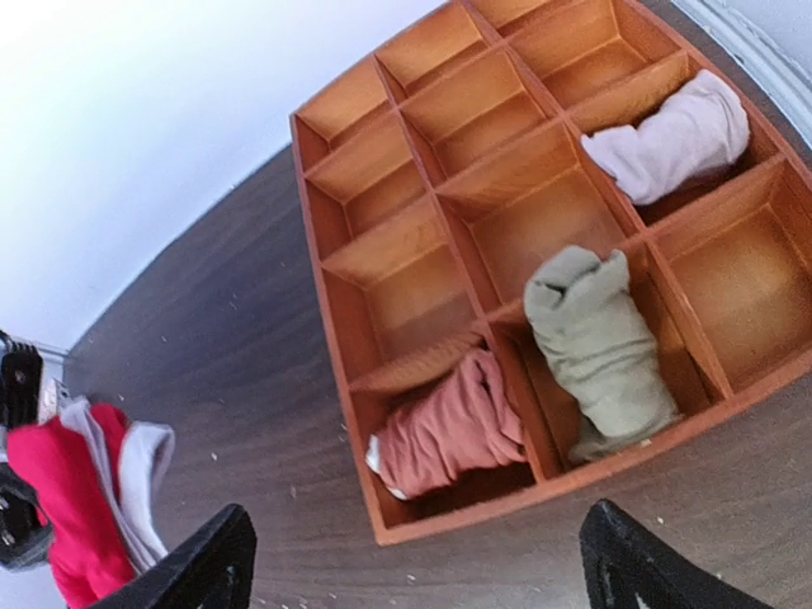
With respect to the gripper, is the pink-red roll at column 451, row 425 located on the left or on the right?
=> right
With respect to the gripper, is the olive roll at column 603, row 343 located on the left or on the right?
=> right
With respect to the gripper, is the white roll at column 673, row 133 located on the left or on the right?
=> right
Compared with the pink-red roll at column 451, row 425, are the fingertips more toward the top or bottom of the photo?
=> bottom
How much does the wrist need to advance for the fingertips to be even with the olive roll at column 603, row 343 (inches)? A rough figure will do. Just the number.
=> 4
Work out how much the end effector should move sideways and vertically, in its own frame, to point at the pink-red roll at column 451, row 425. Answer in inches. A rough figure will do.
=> 1 to the right / 2 down
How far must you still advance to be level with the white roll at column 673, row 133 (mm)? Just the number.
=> 127
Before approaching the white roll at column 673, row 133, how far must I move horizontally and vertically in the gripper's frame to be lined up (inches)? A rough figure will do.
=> 5 to the right / 4 up
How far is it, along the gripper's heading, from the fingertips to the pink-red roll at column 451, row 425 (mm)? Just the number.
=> 98
